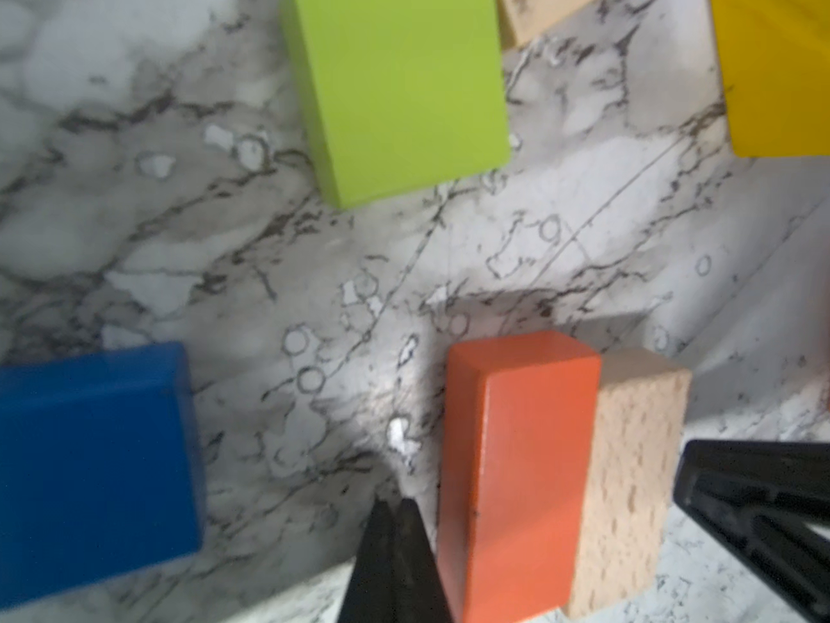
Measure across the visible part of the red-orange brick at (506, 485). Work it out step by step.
True size ≈ 3.0 cm
Edges: (441, 481), (583, 490)
Apparent size = √((583 - 441)² + (490 - 481)²) = 142 px
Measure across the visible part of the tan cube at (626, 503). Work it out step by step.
True size ≈ 6.0 cm
Edges: (611, 604), (649, 351)
Apparent size = √((649 - 611)² + (604 - 351)²) = 256 px
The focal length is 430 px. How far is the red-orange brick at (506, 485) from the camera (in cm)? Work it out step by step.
Distance = focal length × true size / apparent size = 430 × 3.0 / 142 = 9.1 cm
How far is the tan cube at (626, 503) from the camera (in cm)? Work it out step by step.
Distance = focal length × true size / apparent size = 430 × 6.0 / 256 = 10.1 cm
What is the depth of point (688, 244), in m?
0.113
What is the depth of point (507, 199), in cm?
9.1
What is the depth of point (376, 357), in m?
0.088
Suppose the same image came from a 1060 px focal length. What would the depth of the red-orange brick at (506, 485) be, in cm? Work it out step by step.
Distance = focal length × true size / apparent size = 1060 × 3.0 / 142 = 22.4 cm
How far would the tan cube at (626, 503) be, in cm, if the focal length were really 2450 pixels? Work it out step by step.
Distance = focal length × true size / apparent size = 2450 × 6.0 / 256 = 57.4 cm
